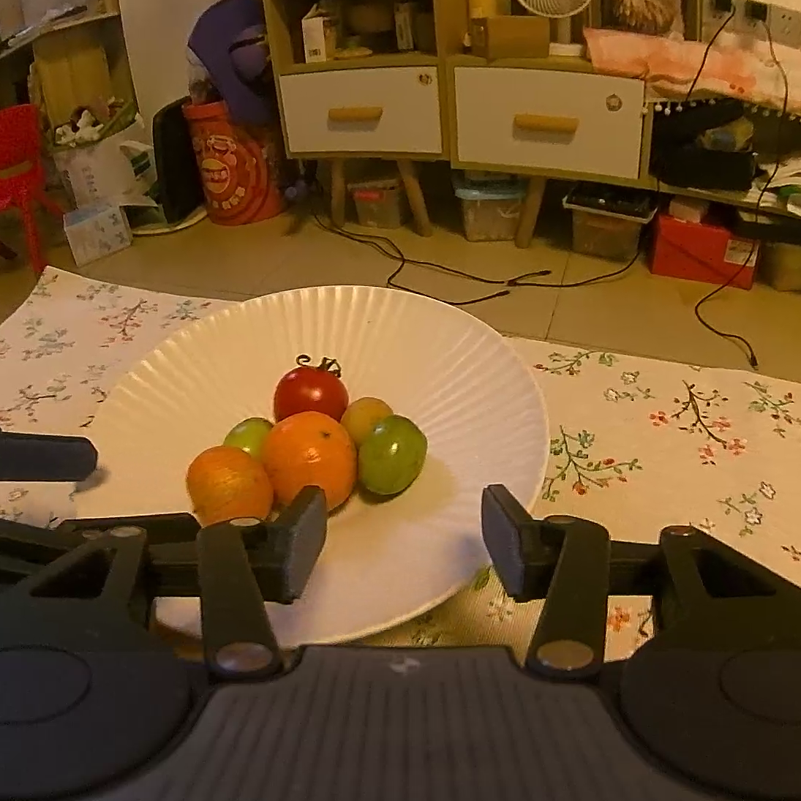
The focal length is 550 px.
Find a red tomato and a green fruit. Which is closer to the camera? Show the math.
Red tomato: pixel (307, 386), depth ~ 24.9 cm
Green fruit: pixel (393, 453), depth ~ 22.0 cm
Depths: 22.0 < 24.9
Closer: green fruit
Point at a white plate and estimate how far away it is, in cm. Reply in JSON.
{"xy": [393, 558], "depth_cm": 19.4}
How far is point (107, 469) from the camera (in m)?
0.216
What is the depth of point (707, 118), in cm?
76.7
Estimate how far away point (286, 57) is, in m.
1.025
